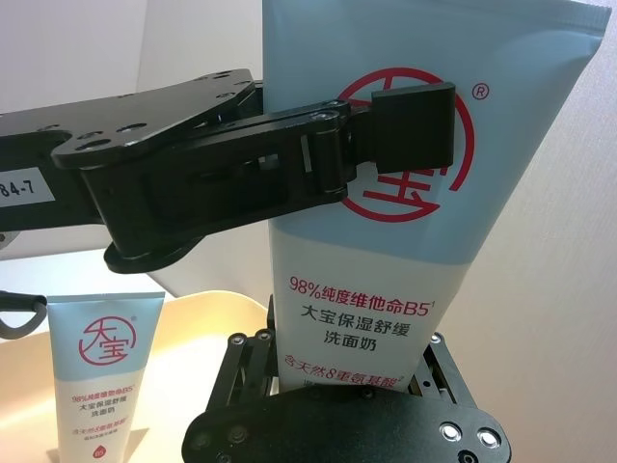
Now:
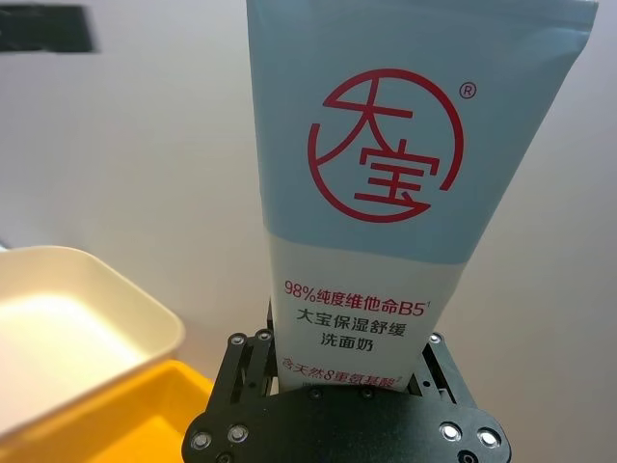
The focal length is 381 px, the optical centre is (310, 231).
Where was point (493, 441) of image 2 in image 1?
on the gripper
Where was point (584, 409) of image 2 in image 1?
out of view
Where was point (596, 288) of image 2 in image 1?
out of view
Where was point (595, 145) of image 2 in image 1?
out of view
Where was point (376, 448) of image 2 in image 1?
on the gripper
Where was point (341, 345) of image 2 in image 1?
moved
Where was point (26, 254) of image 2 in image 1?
[195, 300]
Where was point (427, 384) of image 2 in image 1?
on the gripper
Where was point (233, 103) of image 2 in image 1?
hidden
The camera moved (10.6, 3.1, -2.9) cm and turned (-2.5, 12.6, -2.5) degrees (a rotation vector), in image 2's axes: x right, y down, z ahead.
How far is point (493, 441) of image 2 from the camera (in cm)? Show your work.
In image 1: it moves with the camera, so can't triangulate
Depth ~ 10.5 cm
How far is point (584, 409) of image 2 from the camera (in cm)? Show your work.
In image 1: out of view, so can't triangulate
Depth ~ 29.8 cm
